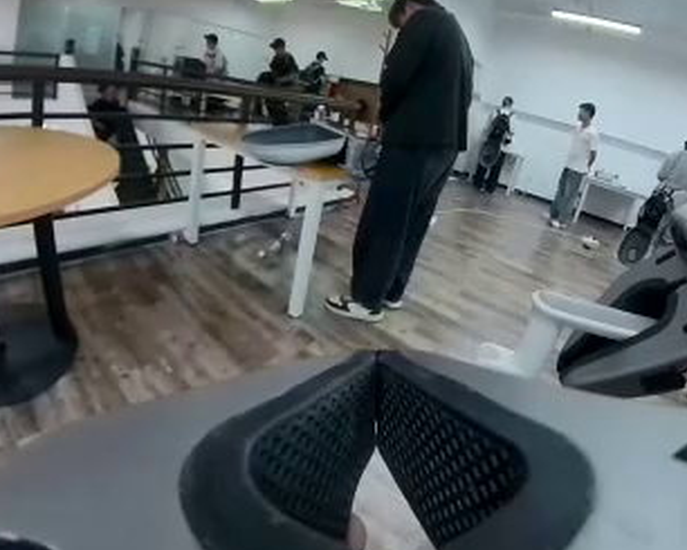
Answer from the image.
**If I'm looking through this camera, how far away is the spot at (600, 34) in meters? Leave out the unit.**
3.59

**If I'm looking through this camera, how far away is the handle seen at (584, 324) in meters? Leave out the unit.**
0.19

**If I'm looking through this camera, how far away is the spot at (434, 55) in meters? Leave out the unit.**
1.17

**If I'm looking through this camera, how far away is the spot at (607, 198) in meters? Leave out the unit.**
4.54

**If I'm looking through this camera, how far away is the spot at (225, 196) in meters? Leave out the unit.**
2.50

